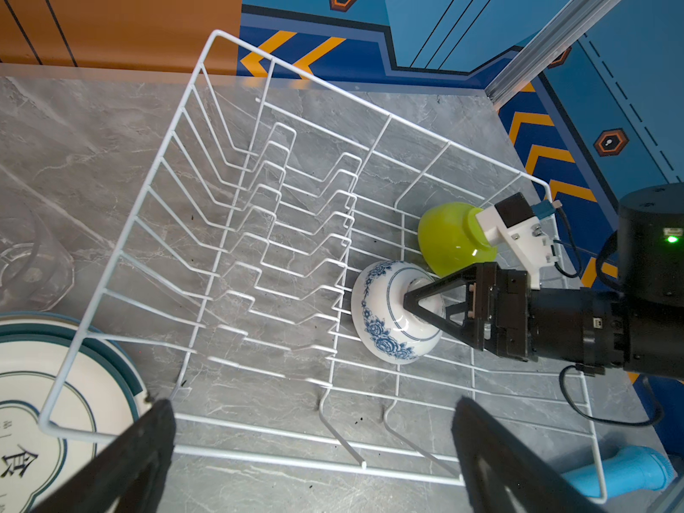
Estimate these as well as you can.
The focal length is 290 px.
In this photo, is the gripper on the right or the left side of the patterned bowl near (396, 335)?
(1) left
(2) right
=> (1) left
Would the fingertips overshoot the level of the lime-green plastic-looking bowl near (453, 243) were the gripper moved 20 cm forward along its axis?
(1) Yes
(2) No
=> (2) No
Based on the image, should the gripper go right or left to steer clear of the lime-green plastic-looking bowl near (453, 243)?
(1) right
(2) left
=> (2) left
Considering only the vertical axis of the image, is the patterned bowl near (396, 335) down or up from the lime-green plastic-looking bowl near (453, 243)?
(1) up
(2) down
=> (2) down
